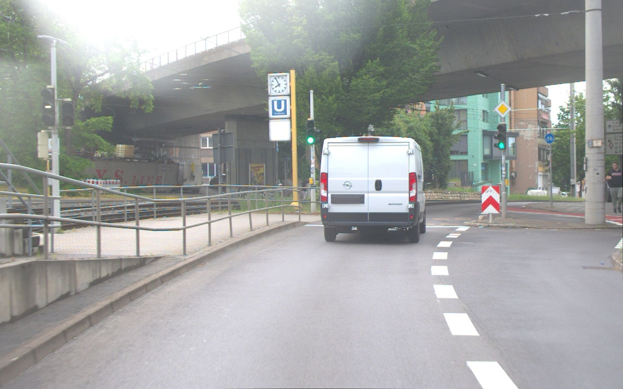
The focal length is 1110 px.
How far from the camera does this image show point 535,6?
4785 cm

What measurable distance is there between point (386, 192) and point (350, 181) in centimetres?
77

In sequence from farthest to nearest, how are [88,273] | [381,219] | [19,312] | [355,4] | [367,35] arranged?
[355,4] > [367,35] > [381,219] > [88,273] > [19,312]

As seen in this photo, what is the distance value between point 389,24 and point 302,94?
175 inches

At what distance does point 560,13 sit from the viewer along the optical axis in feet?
153

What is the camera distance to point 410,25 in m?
40.9

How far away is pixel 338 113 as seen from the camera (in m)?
38.0

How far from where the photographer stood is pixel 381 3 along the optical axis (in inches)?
1551

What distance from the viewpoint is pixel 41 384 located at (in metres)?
7.78

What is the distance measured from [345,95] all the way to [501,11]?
14428mm

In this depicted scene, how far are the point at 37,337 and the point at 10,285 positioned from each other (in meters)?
0.62

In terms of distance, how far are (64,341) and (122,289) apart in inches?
146

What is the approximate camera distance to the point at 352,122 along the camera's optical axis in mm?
41811

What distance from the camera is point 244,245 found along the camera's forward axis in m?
21.5

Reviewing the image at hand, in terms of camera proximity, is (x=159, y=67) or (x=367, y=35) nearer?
(x=367, y=35)

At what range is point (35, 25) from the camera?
65.3 metres

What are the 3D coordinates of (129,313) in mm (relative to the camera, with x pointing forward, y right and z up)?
(11603, -1881, -1276)

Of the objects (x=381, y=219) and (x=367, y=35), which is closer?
(x=381, y=219)

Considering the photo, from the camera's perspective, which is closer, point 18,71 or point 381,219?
point 381,219

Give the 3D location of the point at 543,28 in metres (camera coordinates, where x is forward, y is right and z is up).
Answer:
(48.05, 10.11, 6.97)

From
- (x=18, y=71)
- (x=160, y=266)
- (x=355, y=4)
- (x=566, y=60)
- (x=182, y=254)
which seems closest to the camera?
(x=160, y=266)

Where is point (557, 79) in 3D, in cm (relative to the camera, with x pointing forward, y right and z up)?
(5636, 1257, 558)

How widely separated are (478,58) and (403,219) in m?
31.8
